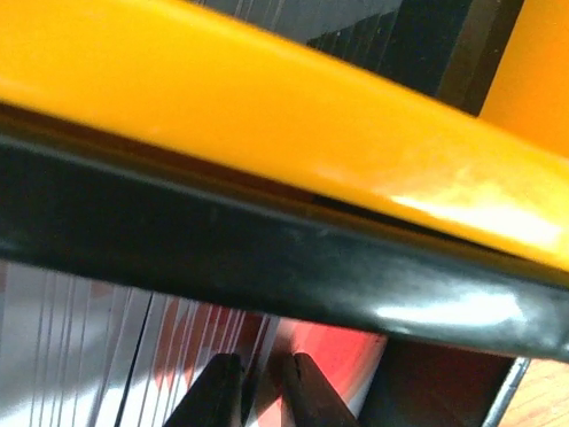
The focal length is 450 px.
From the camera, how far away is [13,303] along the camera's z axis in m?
0.09

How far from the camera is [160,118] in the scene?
41mm

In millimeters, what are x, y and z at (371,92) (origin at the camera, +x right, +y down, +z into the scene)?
(9, -13, 47)

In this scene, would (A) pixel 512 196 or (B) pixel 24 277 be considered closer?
(A) pixel 512 196

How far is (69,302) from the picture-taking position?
9.6 cm

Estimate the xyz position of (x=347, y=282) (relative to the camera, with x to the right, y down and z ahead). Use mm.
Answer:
(7, 7, 48)

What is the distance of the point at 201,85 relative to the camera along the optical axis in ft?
0.14

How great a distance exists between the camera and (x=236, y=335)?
0.11 meters

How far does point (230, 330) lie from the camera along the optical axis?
11.1cm

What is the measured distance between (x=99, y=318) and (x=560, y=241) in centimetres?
9.0

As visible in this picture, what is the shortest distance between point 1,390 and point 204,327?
4.9 centimetres

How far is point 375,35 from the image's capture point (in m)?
0.10

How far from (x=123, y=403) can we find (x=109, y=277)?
0.278ft

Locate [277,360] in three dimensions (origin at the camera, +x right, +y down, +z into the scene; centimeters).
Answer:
(-0.2, 3.3, 10.1)

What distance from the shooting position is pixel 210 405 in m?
0.07

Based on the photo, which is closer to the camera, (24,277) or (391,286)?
(391,286)

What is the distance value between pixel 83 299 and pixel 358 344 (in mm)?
68

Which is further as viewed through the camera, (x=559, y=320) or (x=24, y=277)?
(x=24, y=277)

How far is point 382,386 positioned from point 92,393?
0.248 feet

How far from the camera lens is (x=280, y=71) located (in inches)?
1.71

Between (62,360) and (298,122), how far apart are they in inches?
3.46
